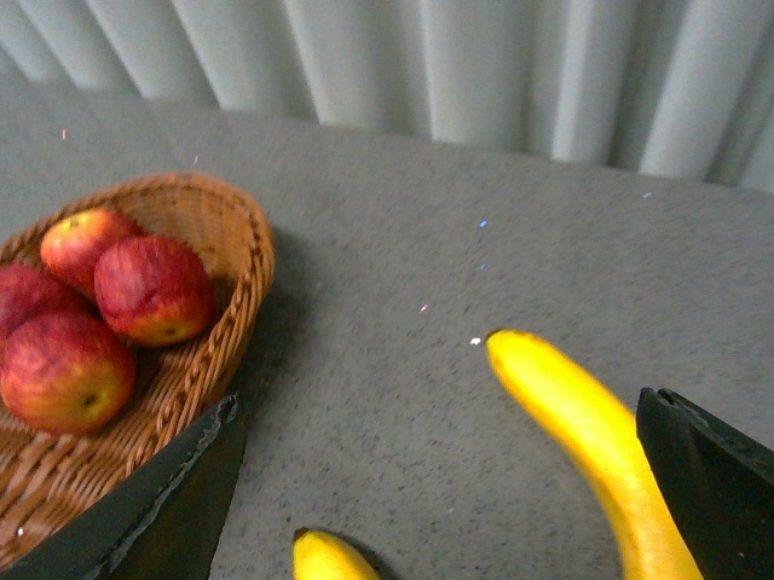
**Dragging the banana at x=593, y=425 to the left in the image: toward the centre or away from the centre?**
toward the centre

**In a left-to-right mirrored copy of this picture, which half holds the banana at x=593, y=425: right or left?**
left

